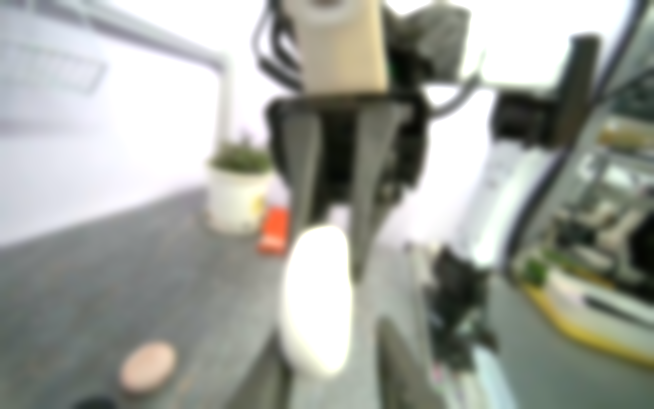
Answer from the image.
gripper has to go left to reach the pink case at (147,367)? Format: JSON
{"result": true}
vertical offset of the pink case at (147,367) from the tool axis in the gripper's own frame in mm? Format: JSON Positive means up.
{"up_mm": -183}
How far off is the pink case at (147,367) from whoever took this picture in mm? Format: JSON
{"result_mm": 257}
